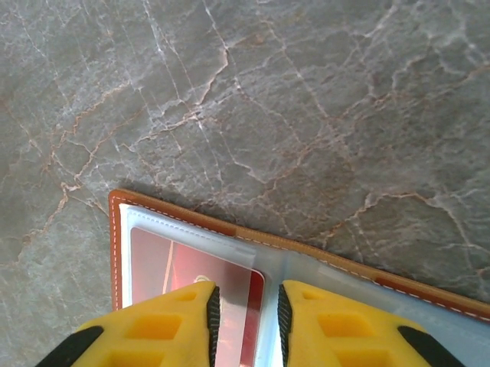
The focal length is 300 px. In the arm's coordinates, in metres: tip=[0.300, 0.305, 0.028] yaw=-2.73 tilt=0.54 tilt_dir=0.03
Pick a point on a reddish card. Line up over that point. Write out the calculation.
Reddish card: at (165, 265)
Spot straight below the gripper: (251, 290)
Error right in the picture: about -0.035 m
Error up in the picture: about -0.001 m
Picture right, in the arm's axes = (cos(yaw), sin(yaw)) = (cos(-2.73), sin(-2.73)) = (-0.916, -0.400)
Picture up, in the arm's axes = (-sin(yaw), cos(yaw)) = (0.400, -0.916)
Move = error right * picture right + error up * picture up = -0.035 * (-0.916, -0.400) + (-0.001) * (0.400, -0.916) = (0.032, 0.015) m
New position = tip + move = (0.300, 0.305) + (0.032, 0.015) = (0.332, 0.320) m
Distance to move = sqrt(0.032^2 + 0.015^2) = 0.035 m
Lined up before the move (within 0.02 m)? 0.035 >= 0.02, so no
